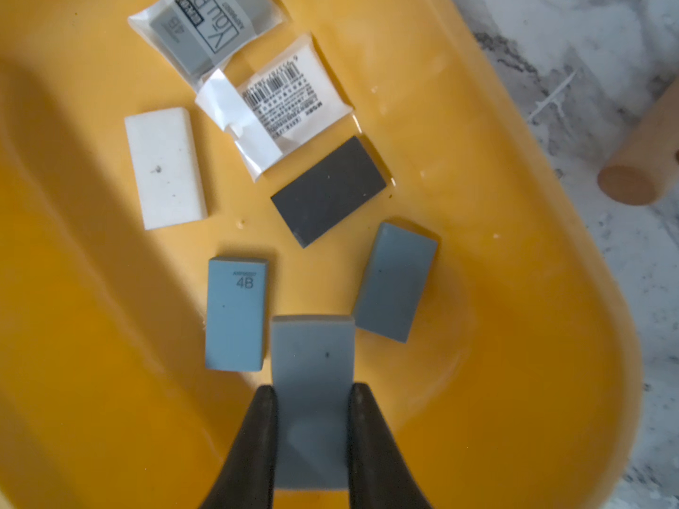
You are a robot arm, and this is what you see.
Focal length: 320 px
A scan reads the image's pixels row by row starting from the top. Which does it reach first, the dark eraser at x=329, y=190 or the plain blue-grey eraser at x=395, y=282?
Answer:
the dark eraser
For the plain blue-grey eraser at x=395, y=282 to have a larger x coordinate than the white eraser at x=168, y=166, which way must the x-axis increase across the image: left or right?
Answer:
right
True or false: from the camera, it is false that the white eraser at x=168, y=166 is left of the wooden handle?
Answer:
false
If the image were rotated by 180 degrees, would the dark eraser at x=329, y=190 lie to the left or right of the wooden handle?
Answer:
right
Taking the top-left corner as the origin, which would have the maximum y pixel coordinate, the wooden handle or the plain blue-grey eraser at x=395, y=282?
Answer:
the plain blue-grey eraser
